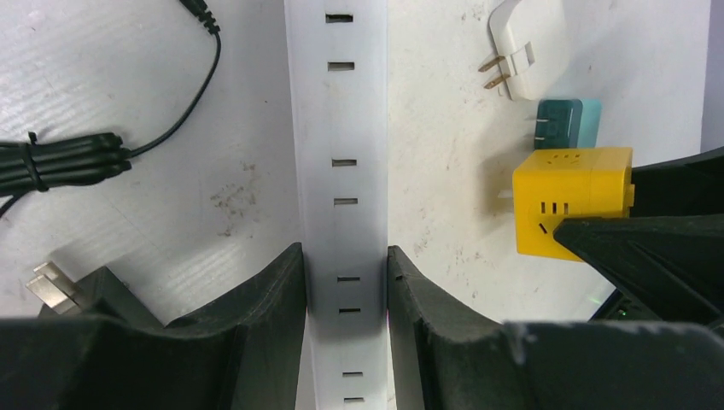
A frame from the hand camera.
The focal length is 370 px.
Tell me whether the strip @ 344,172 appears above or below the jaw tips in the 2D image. above
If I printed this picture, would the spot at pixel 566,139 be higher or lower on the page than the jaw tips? higher
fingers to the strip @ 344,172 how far 42 mm
